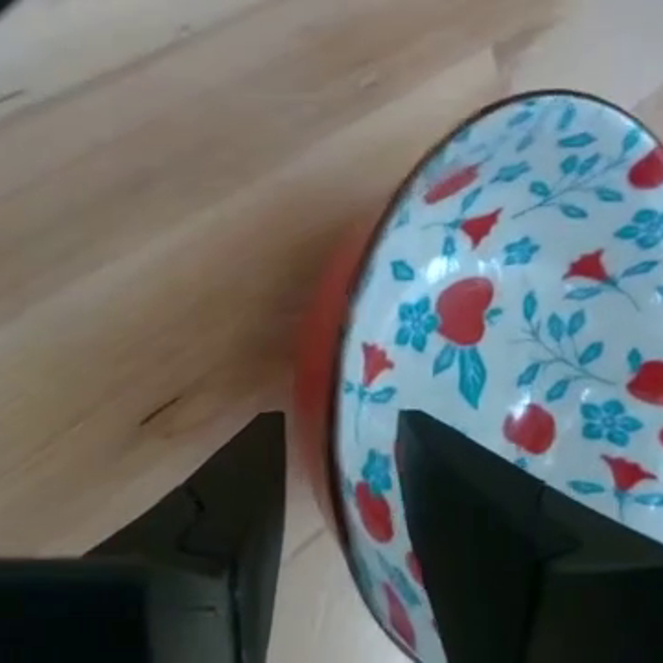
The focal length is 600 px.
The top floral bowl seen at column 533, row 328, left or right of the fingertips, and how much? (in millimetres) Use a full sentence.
The side offset from the fingertips to the top floral bowl seen at column 533, row 328 works out to 58 mm right.
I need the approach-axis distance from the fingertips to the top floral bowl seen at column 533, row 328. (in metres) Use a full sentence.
For the fingertips to be even with the top floral bowl seen at column 533, row 328, the arm must advance 0.064 m.
